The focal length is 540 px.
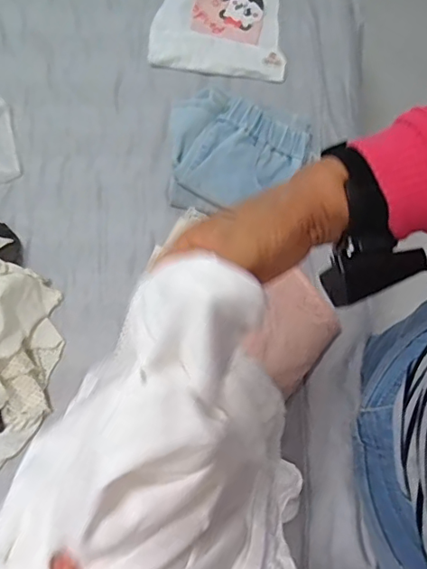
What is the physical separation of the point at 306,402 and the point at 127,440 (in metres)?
0.52

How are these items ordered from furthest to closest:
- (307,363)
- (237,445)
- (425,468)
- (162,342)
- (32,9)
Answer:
(32,9)
(307,363)
(237,445)
(425,468)
(162,342)

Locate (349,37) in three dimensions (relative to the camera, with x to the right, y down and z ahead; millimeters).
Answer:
(234, -423, 913)

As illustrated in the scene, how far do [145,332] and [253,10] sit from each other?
31.44 inches

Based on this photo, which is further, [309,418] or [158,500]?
[309,418]

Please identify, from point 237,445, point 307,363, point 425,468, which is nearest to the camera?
point 425,468

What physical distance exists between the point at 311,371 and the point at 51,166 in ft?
1.68

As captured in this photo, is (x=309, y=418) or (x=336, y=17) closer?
(x=309, y=418)

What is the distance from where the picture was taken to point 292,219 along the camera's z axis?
33.9cm

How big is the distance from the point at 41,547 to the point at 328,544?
1.549 feet

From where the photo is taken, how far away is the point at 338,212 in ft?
1.15

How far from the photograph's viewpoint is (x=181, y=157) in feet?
2.60

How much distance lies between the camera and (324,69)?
885 millimetres

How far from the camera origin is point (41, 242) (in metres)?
0.84

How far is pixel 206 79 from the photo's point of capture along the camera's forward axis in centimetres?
87.9

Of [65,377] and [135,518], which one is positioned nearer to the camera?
[135,518]

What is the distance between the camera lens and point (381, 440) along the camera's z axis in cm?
43.7

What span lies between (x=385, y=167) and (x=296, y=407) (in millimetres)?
501

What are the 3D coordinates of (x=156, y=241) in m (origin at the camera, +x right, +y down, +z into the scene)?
(-0.087, -0.066, 0.833)

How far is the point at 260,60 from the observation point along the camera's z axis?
896 millimetres

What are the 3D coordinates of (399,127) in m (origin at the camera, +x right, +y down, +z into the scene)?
(0.124, -0.104, 0.355)

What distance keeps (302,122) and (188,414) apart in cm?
65.7

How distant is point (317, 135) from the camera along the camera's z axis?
2.935ft
